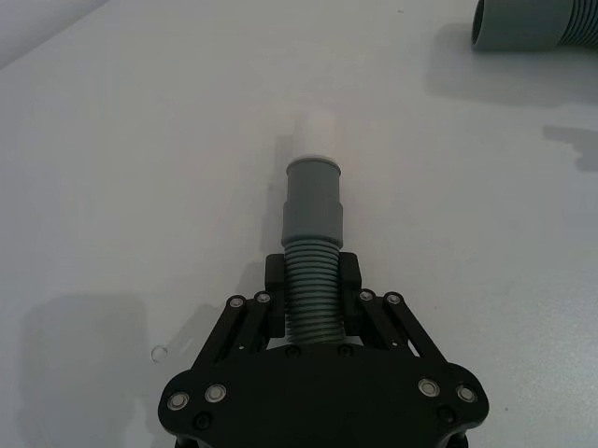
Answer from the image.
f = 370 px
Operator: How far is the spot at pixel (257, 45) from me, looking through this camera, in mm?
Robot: The camera is 245 millimetres from the spot at pixel (257, 45).
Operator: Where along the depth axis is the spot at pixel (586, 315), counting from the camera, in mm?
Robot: It's 155 millimetres away.
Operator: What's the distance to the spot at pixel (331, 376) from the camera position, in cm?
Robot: The spot at pixel (331, 376) sits about 9.7 centimetres away.
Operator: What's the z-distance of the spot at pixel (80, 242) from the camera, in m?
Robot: 0.196 metres, roughly.
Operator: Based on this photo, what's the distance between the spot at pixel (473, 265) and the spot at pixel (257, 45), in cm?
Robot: About 19.2 centimetres, straight-line.
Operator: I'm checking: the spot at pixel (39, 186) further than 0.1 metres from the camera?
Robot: Yes.
